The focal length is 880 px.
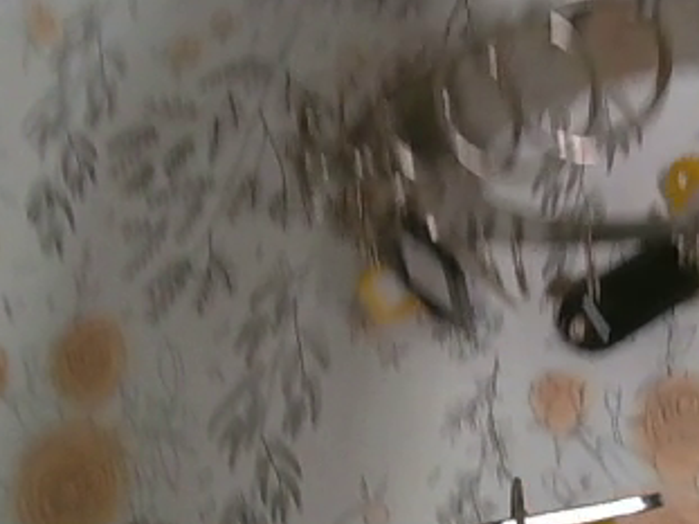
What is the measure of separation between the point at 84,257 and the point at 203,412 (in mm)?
76

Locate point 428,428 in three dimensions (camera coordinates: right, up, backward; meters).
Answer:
(0.025, -0.052, -0.274)

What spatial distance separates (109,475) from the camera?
0.992ft

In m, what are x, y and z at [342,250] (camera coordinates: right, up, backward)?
(-0.001, 0.004, -0.302)

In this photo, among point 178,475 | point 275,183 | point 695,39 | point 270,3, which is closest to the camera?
point 695,39

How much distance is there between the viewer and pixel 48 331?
0.326 metres

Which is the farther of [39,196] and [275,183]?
[39,196]

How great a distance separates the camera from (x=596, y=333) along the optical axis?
0.869 ft

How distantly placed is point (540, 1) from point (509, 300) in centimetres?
11.1

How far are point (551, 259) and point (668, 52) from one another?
0.170 metres

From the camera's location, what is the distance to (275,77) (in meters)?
0.331

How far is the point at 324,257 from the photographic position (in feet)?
0.994

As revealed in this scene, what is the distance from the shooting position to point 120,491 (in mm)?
299

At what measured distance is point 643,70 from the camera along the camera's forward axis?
0.117 metres

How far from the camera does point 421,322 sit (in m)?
0.285

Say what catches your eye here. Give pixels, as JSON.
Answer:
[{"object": "small key", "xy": [563, 513]}]

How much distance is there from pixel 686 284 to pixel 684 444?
0.160 feet

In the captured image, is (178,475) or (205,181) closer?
(178,475)
